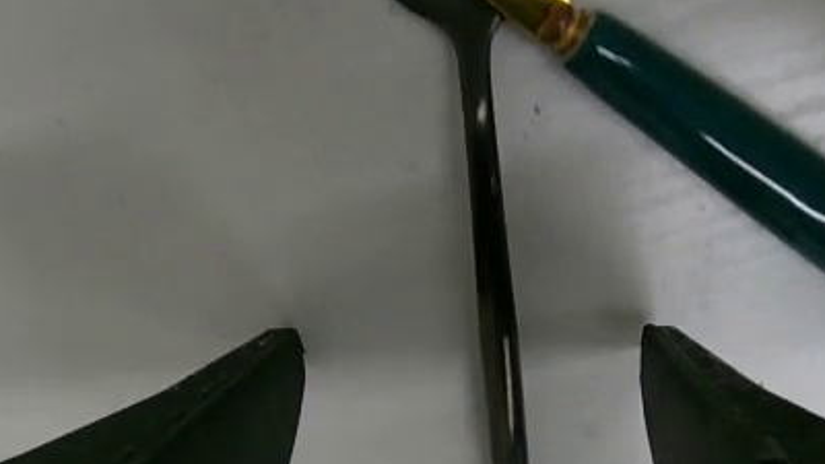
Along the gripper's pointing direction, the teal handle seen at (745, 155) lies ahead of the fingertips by 0.4 inches.
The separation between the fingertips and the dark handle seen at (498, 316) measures 0.3 inches.
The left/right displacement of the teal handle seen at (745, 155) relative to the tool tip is 1.8 inches right.
